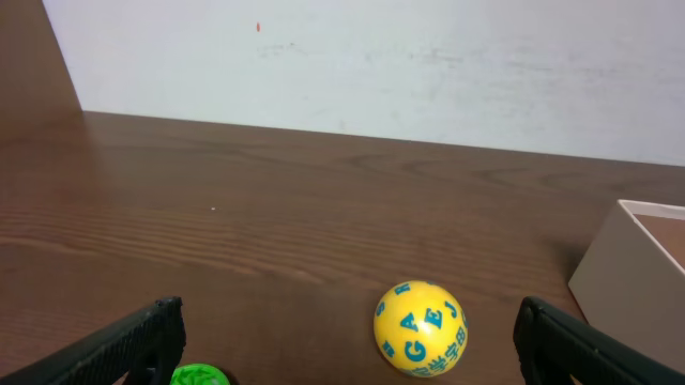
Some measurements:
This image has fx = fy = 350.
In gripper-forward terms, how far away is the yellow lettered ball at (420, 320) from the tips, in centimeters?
9 centimeters
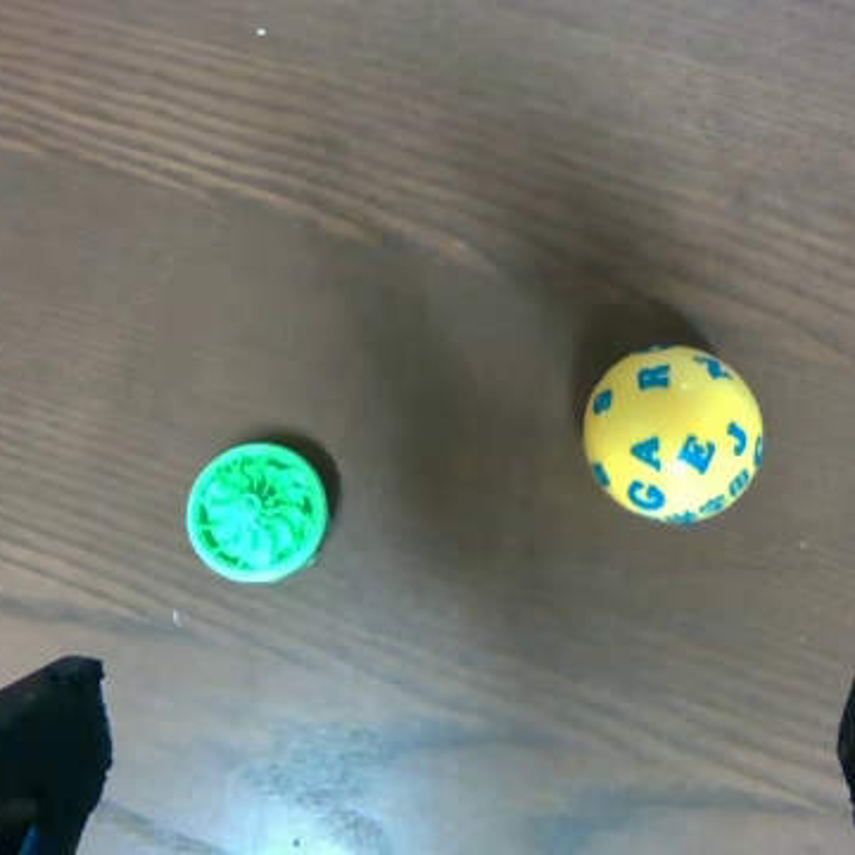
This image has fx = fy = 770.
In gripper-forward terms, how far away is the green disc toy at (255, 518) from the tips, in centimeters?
17 centimeters
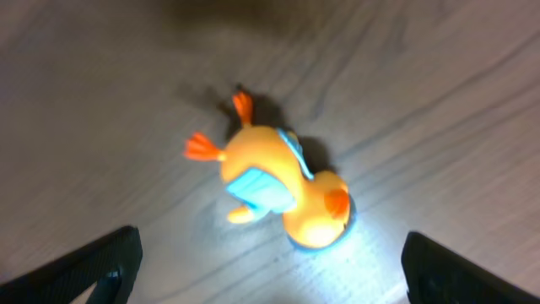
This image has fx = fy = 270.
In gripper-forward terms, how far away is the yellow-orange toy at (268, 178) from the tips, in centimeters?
7 centimeters
